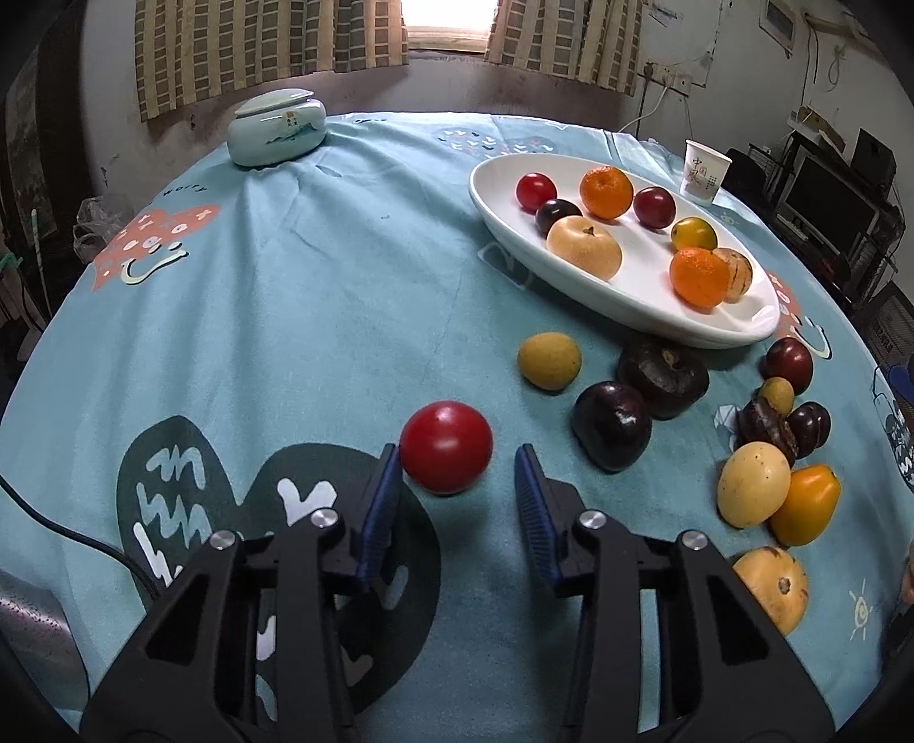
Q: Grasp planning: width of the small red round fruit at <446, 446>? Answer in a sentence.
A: The span of the small red round fruit at <446, 446> from edge to edge is 3 cm.
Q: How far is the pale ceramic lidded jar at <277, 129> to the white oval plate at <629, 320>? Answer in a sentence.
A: The distance of the pale ceramic lidded jar at <277, 129> from the white oval plate at <629, 320> is about 41 cm.
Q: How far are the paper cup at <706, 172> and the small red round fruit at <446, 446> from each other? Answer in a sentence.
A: The actual distance between the paper cup at <706, 172> and the small red round fruit at <446, 446> is close to 50 cm.
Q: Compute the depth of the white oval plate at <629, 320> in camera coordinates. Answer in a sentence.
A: The z-distance from the camera to the white oval plate at <629, 320> is 16 cm.
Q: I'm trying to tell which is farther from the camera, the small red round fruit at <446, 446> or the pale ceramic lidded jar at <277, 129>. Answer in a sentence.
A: Of the small red round fruit at <446, 446> and the pale ceramic lidded jar at <277, 129>, the one sitting further away is the pale ceramic lidded jar.
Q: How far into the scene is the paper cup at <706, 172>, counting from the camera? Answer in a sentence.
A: The z-distance from the camera to the paper cup at <706, 172> is 34 cm.
